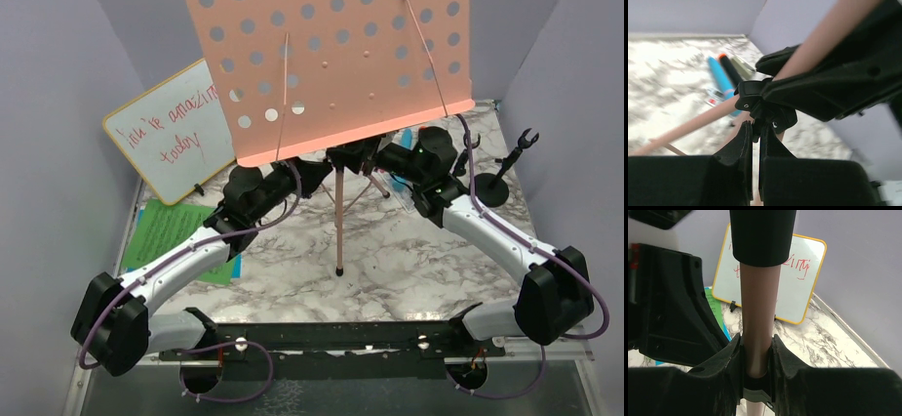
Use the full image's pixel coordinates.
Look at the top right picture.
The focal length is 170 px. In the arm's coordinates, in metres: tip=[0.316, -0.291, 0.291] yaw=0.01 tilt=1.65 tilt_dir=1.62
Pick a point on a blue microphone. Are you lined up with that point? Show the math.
Blue microphone: pixel (720, 77)
Going straight down, the gripper lands at: (758, 126)
Error right in the image ≈ -0.025 m
Error up in the image ≈ 0.337 m
Image right, in the arm's axes = (cos(yaw), sin(yaw)) = (cos(0.01), sin(0.01)) = (1.000, 0.010)
Image up, in the arm's axes = (-sin(yaw), cos(yaw)) = (-0.010, 1.000)
Move = error right × image right + error up × image up = -0.025 × (1.000, 0.010) + 0.337 × (-0.010, 1.000) = (-0.028, 0.337) m
New position = tip + move = (0.316, -0.291) + (-0.028, 0.337) = (0.288, 0.046) m
Length of the move = √((-0.028)² + 0.337²) = 0.338 m
Lined up (within 0.02 m)? 0.338 ≥ 0.02, so no
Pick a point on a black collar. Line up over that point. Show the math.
Black collar: pixel (765, 107)
Going straight down, the gripper lands at: (758, 126)
Error right in the image ≈ -0.002 m
Error up in the image ≈ 0.009 m
Image right, in the arm's axes = (cos(yaw), sin(yaw)) = (cos(0.01), sin(0.01)) = (1.000, 0.010)
Image up, in the arm's axes = (-sin(yaw), cos(yaw)) = (-0.010, 1.000)
Move = error right × image right + error up × image up = -0.002 × (1.000, 0.010) + 0.009 × (-0.010, 1.000) = (-0.002, 0.009) m
New position = tip + move = (0.316, -0.291) + (-0.002, 0.009) = (0.314, -0.282) m
Length of the move = √((-0.002)² + 0.009²) = 0.009 m
Lined up already (within 0.02 m)? 0.009 < 0.02, so yes
